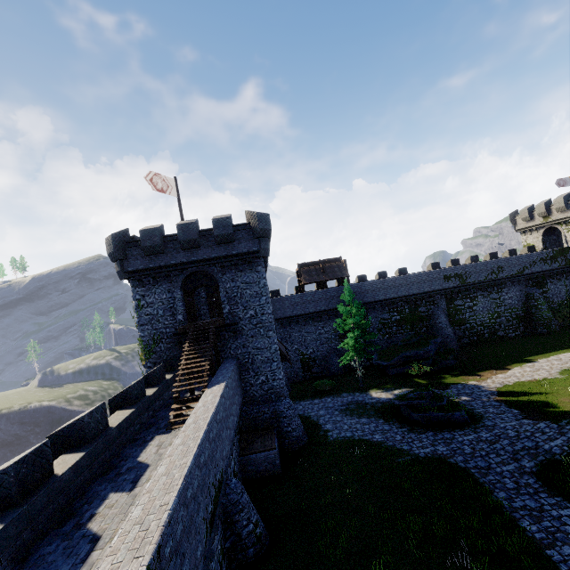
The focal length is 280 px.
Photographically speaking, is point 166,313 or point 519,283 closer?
point 166,313

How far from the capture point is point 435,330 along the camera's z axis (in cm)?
3622

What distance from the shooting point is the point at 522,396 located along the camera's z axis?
840 inches

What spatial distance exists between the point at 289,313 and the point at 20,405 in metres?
83.0

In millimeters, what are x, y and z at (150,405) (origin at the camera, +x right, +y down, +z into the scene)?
(-6926, 6236, 14727)

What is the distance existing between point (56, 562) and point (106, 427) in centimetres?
514

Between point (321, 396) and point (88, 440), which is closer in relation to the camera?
point (88, 440)

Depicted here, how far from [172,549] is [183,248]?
56.5 feet

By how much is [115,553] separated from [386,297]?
34.8 meters

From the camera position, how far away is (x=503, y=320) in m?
37.6

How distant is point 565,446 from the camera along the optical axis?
46.3 feet

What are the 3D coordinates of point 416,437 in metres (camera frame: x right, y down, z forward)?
(8.44, 9.81, 18.31)

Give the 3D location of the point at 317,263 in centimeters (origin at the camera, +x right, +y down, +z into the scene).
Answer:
(431, -289, 3775)

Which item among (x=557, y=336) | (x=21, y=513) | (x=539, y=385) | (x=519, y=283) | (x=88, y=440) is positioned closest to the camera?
(x=21, y=513)

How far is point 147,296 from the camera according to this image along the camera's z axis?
68.2 feet

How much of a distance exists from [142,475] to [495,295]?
142 feet

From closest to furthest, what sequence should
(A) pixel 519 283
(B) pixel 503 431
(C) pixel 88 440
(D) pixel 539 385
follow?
(C) pixel 88 440 → (B) pixel 503 431 → (D) pixel 539 385 → (A) pixel 519 283

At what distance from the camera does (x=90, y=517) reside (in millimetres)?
7883

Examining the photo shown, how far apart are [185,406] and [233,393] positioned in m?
3.14

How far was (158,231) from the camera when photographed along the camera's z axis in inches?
787

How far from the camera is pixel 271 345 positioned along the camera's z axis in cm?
2131

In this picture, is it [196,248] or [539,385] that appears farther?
[539,385]

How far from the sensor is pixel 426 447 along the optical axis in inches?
674
